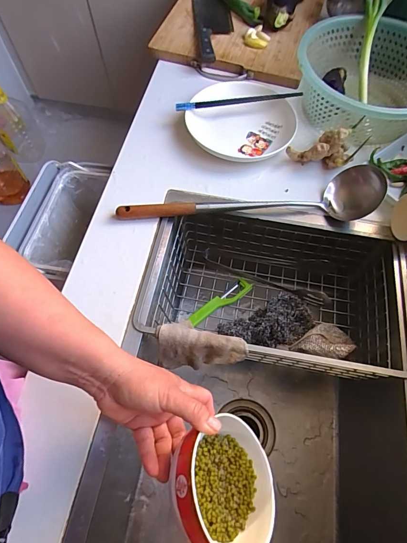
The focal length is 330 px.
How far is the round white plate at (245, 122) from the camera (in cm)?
61.4
